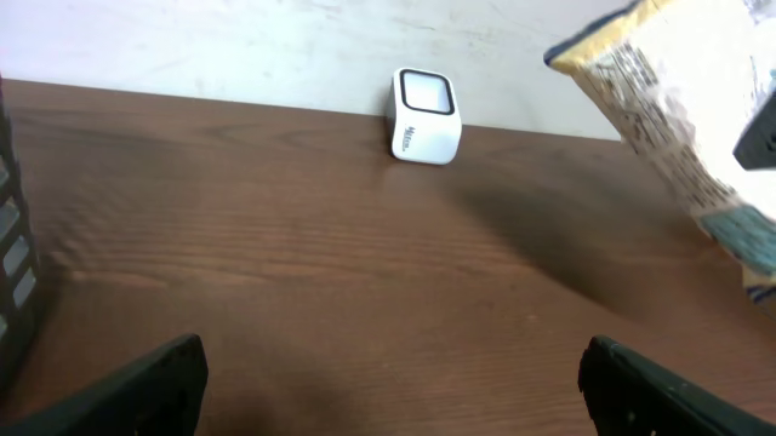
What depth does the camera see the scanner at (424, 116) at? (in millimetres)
491 millimetres
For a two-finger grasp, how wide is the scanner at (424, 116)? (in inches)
3.6 inches
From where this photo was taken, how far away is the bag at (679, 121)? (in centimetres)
22.4 centimetres
